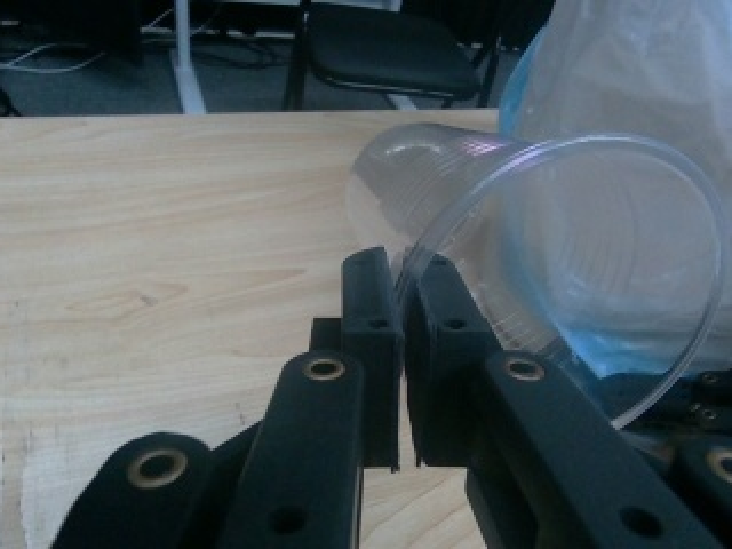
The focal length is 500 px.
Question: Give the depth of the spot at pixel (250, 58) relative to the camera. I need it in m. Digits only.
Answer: 1.891

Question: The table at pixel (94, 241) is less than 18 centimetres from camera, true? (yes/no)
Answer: no

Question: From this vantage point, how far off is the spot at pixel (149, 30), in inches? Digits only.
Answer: 71.3

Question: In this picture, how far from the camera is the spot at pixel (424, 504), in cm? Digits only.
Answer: 22.5

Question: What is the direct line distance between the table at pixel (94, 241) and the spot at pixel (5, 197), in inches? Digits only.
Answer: 2.7

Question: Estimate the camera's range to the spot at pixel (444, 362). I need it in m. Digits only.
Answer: 0.081

